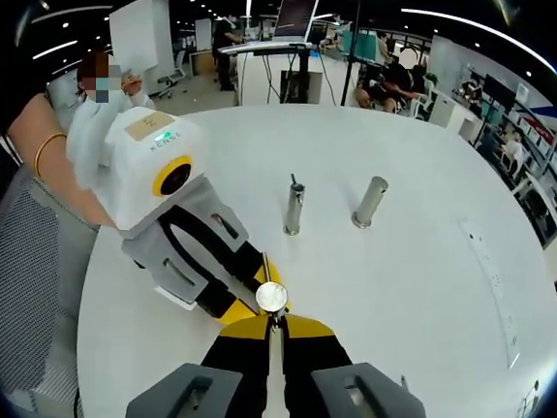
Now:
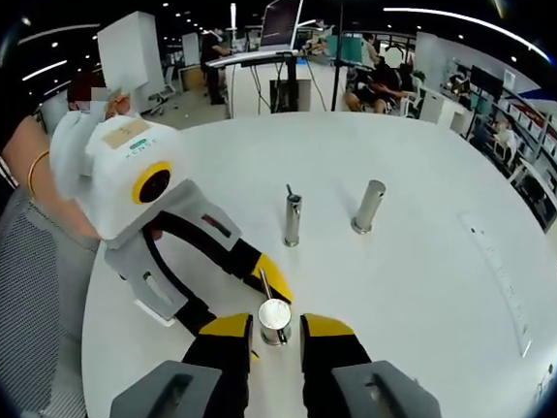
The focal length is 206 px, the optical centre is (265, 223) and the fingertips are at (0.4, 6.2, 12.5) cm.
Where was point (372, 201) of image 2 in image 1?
[374, 197]
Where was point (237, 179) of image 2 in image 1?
[242, 166]
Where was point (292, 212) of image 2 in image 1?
[294, 201]
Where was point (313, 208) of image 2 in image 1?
[316, 198]
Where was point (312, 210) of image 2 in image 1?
[314, 201]
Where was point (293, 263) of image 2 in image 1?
[293, 251]
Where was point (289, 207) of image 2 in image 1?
[292, 195]
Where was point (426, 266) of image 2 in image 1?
[423, 267]
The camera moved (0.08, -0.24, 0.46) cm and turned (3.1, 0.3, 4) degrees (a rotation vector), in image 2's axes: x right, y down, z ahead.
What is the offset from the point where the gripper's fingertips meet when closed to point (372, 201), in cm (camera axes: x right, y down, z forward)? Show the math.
In image 1: (374, 197)
Lens distortion: too large to triangulate
Depth by eye ≈ 19.4 cm
Right of the camera ≈ 11.2 cm
Down from the camera ≈ -2.3 cm
From the fingertips = (right, down, depth) − fingertips = (11.2, -2.3, 19.4) − (0.4, 6.2, 12.5) = (10.8, -8.5, 6.9) cm
Is that point where the fingertips would close? no
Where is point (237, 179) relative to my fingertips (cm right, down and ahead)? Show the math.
In image 1: (242, 166)
Lens distortion: small
Corrected for the turn = (242, 166) rotated by (-3.1, -0.3, -4) degrees = (238, 180)
Disparity in x = 238 − 237 = 1 px, too small to triangulate
Depth by eye ≈ 30.3 cm
Right of the camera ≈ -4.2 cm
Down from the camera ≈ -6.6 cm
From the fingertips = (right, down, depth) − fingertips = (-4.2, -6.6, 30.3) − (0.4, 6.2, 12.5) = (-4.6, -12.8, 17.8) cm
Is that point where the fingertips would close? no
